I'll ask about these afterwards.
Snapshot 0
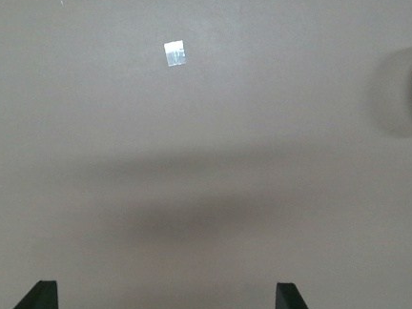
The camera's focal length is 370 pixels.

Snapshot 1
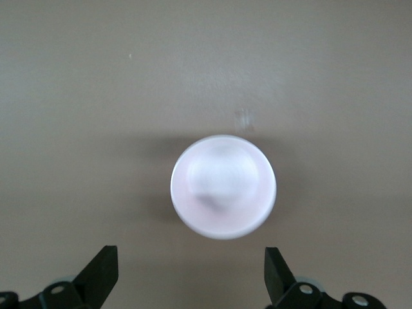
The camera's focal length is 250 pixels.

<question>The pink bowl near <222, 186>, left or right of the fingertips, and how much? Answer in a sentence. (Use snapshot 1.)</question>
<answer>The TCP must translate sideways to align with the pink bowl near <222, 186>, by 30 mm to the right.</answer>
